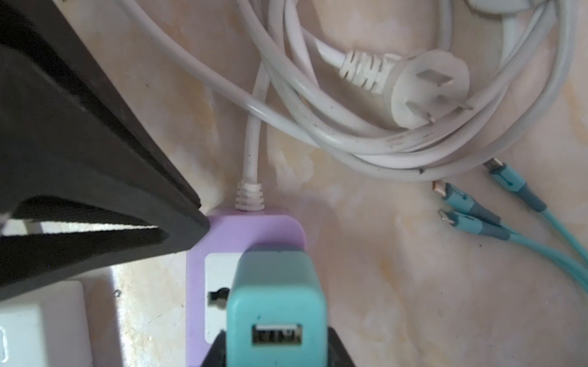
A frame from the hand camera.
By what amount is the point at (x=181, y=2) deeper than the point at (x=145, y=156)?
5.5 cm

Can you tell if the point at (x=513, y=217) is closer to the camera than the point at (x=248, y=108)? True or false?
false

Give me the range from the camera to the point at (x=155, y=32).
12.7 cm

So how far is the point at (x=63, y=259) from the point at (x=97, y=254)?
0.8 cm

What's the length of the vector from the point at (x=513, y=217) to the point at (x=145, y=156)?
18.1 cm

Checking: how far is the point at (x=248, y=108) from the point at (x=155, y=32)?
5.2 cm

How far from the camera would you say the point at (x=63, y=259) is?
8.0 cm

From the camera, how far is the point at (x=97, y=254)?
8.6 cm

